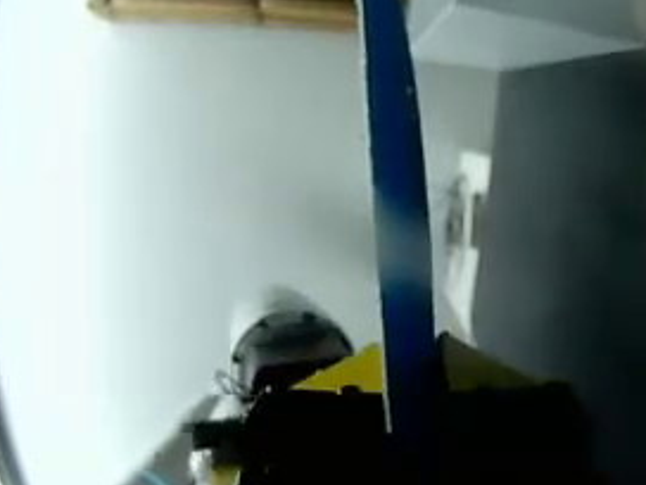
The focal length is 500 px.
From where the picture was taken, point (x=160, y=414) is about 1.77 m away.
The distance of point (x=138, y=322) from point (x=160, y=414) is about 0.38 m.
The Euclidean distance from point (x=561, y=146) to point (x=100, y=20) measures 1.56 m.
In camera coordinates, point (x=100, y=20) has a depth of 1.46 m.
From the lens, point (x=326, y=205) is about 1.55 m away.
